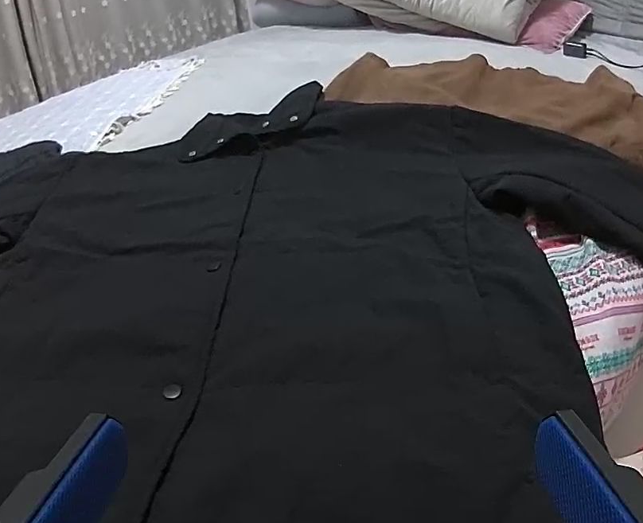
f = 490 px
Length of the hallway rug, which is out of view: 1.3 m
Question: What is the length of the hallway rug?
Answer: 1.3 m

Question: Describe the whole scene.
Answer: A black jacket or shirt with a buttoned front is spread out on a bed, with a brown garment behind it. Pillows and folded bedding sit at the far end, and a grey patterned curtain hangs at the upper left. Two blue gripper pads show at the bottom corners.

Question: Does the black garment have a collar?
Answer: Yes, the black garment has a collar.

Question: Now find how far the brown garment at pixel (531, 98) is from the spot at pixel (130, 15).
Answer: 235.3 centimetres

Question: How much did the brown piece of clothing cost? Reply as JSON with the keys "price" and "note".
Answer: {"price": null, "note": "The price can't be told from the photo."}

